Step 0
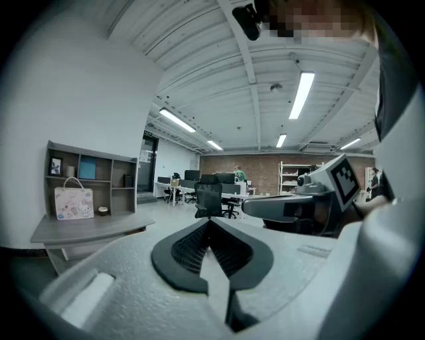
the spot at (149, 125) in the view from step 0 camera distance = 245cm
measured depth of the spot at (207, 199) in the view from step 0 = 158cm
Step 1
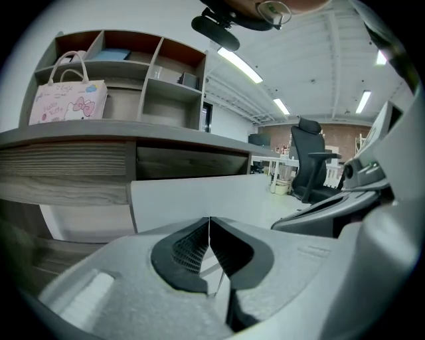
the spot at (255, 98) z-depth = 278cm
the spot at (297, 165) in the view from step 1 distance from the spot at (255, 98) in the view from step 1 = 264cm
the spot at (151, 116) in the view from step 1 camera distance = 40cm
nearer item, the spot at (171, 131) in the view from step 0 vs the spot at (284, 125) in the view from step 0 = the spot at (284, 125) in the view from step 0
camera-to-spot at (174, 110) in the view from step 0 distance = 226cm
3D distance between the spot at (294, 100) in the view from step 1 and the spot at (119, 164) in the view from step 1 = 425cm
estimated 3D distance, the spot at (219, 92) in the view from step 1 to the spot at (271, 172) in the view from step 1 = 350cm
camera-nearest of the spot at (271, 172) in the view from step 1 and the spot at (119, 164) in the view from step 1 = the spot at (119, 164) in the view from step 1
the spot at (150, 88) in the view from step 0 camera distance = 106cm
